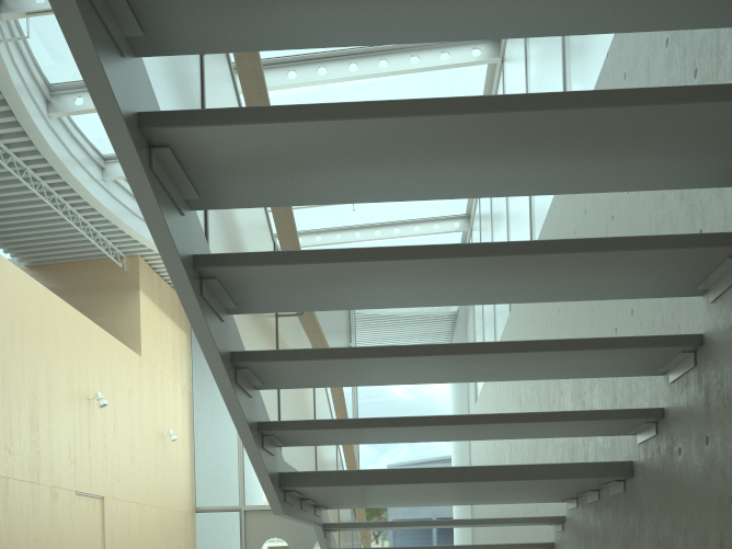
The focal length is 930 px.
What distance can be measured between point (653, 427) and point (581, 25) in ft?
6.00

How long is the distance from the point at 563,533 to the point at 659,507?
2325mm

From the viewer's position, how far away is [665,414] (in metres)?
3.40

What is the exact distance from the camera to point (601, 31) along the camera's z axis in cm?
223

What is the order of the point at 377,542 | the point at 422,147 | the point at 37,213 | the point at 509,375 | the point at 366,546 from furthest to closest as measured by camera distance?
the point at 377,542 > the point at 37,213 > the point at 366,546 > the point at 509,375 > the point at 422,147

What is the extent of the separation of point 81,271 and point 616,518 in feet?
35.7

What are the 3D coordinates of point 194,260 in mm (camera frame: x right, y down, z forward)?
(-467, -32, 2664)

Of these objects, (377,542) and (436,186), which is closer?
(436,186)

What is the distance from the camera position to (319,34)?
7.27 feet

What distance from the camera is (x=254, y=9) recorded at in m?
2.12

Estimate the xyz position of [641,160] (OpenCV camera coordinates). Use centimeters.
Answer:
(68, -27, 246)

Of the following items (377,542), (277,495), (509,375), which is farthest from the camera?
(377,542)

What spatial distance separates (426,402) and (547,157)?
1365 cm

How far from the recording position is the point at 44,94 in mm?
9965

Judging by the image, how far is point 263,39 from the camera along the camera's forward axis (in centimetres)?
223

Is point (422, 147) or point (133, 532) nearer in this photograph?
point (422, 147)

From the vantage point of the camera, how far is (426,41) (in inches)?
88.5

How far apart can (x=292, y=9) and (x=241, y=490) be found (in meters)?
14.2

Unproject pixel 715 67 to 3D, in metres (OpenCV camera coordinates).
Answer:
(1.04, -0.59, 3.05)

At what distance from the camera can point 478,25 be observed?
7.21ft

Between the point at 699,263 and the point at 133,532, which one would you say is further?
the point at 133,532

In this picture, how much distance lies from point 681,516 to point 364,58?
753 cm

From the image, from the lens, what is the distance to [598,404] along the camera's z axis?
4644 millimetres
